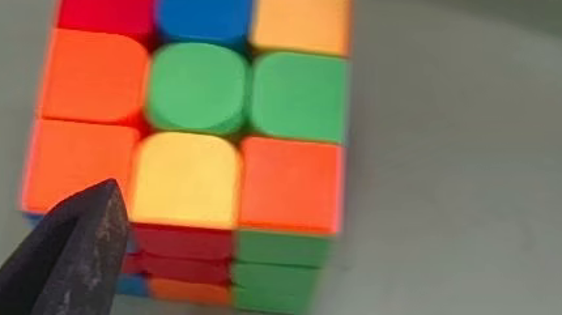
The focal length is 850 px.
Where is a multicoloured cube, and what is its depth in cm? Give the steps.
Position in the image: (195, 76)
Endpoints: (36, 115), (343, 149)
Apparent size = √((343 - 36)² + (149 - 115)²) = 309 px
True size ≈ 5.5 cm
Depth = focal length × true size / apparent size = 850 × 5.5 / 309 = 15.1 cm
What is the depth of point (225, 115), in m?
0.16
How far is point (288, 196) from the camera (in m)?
0.15
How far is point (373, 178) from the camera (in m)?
0.22
